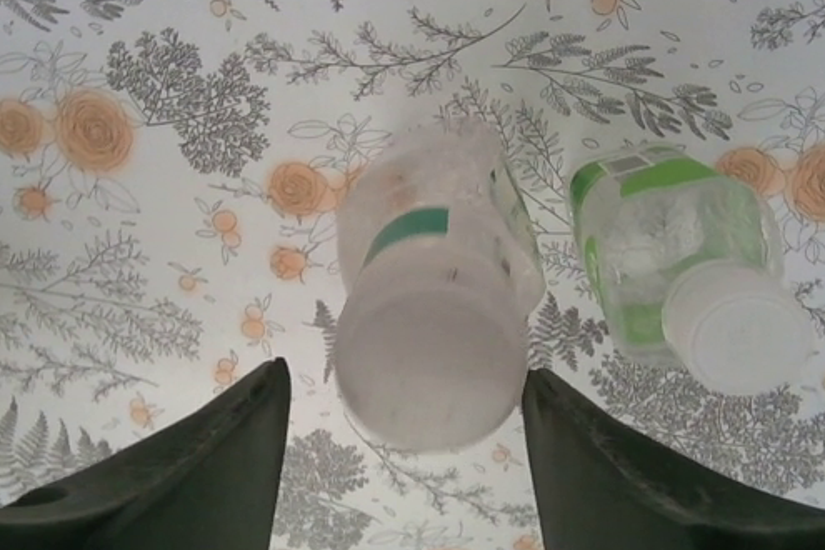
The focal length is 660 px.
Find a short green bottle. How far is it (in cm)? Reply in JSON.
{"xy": [660, 252], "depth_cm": 19.8}
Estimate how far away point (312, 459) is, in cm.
38.7
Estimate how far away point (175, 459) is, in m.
0.089
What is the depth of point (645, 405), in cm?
35.6
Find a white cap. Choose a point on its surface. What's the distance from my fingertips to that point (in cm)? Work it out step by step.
Where the fingertips would meet: pixel (405, 376), depth ≈ 14.9 cm
White cap: pixel (735, 329), depth ≈ 16.8 cm
Forward = object depth - fingertip depth = 16.8 - 14.9 = 1.9 cm
Right of the fingertips ≈ 8.5 cm
Down from the fingertips ≈ -1.0 cm
Distance = √(forward² + right² + down²) = √(1.9² + 8.5² + (-1.0)²) = 8.8 cm
